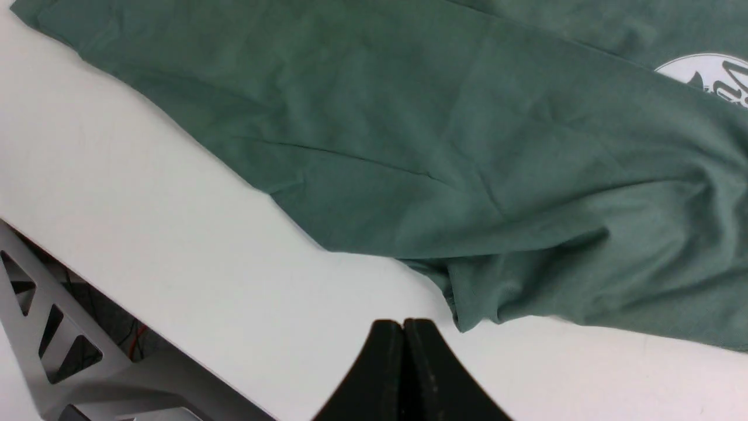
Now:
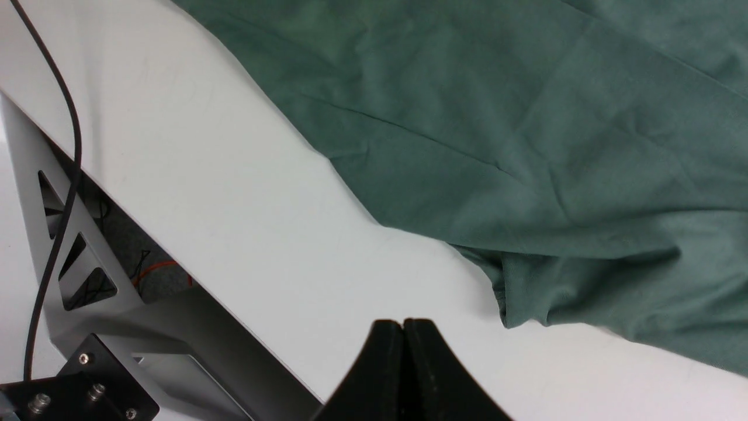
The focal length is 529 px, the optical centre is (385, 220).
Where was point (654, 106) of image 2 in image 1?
[567, 92]
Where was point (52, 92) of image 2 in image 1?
out of view
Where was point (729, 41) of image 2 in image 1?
[628, 16]
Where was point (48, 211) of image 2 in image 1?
[17, 287]
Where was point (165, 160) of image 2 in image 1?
[113, 222]
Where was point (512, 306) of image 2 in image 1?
[463, 310]
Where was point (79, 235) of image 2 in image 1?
[54, 306]
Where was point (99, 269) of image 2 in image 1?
[82, 336]
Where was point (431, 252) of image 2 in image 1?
[381, 269]
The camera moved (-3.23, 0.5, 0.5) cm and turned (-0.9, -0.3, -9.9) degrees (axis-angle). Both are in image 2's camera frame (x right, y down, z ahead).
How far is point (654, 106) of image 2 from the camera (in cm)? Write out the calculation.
Same point in image 1: (567, 92)
Lens distortion: small
Without the rotation = (567, 92) rotated by (0.9, 0.3, 9.9) degrees = (591, 117)
Parallax in x = 591 - 654 = -63 px
Pixels from centre = 591 - 385 = 206 px
Depth = (focal length × move right - pixels from centre × move ahead) / parallax = (529 × (-3.23) - 206 × 0.5) / (-63) = (-1708.67 - 103) / (-63) = -1811.67 / (-63) = 28.8 cm
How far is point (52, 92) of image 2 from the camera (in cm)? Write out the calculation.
Same point in image 1: out of view, so can't triangulate
Depth ≈ 40.4 cm
